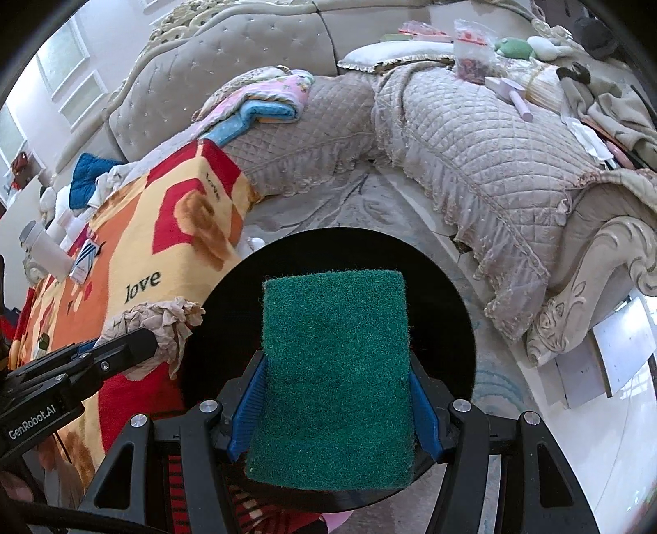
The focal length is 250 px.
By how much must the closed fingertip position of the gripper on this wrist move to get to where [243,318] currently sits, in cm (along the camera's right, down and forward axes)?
(-7.8, -1.3, 8.5)

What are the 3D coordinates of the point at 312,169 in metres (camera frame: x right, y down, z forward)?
(-0.077, -0.517, 0.979)

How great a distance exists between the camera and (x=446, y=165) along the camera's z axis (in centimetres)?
58.5

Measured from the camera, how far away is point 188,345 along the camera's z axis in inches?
6.65

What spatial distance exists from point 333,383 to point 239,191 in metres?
0.528

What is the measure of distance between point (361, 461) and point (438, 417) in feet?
0.128

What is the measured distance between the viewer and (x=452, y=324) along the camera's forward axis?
146mm

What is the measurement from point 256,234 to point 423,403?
0.963 m

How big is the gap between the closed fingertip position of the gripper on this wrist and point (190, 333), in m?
0.094

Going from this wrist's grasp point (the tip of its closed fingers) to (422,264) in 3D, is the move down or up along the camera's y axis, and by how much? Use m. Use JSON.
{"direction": "up", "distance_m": 0.055}

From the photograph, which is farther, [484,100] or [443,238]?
[443,238]

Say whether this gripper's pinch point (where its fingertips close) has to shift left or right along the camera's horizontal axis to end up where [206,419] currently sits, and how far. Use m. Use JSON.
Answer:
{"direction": "left", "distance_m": 0.041}

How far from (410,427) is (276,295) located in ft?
0.277

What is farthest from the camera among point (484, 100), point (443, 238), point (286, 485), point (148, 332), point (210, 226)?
point (443, 238)

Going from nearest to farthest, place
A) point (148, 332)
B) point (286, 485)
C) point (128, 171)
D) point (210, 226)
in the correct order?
point (286, 485), point (148, 332), point (210, 226), point (128, 171)

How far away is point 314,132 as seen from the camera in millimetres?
851

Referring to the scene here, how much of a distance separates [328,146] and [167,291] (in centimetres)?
94.2

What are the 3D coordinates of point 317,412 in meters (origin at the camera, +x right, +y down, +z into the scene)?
(-0.005, 0.050, 0.096)

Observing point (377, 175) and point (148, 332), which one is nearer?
point (148, 332)

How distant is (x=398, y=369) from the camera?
0.099 metres

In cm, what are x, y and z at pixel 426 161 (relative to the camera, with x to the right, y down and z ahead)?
(30.3, -41.4, 69.0)

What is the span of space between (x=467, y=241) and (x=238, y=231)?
0.576 meters

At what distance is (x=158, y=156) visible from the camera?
86.4 cm

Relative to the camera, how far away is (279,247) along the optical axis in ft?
0.676

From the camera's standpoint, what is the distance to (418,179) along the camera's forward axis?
808 mm

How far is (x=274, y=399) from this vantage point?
0.331ft

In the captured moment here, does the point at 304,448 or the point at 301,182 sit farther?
the point at 301,182
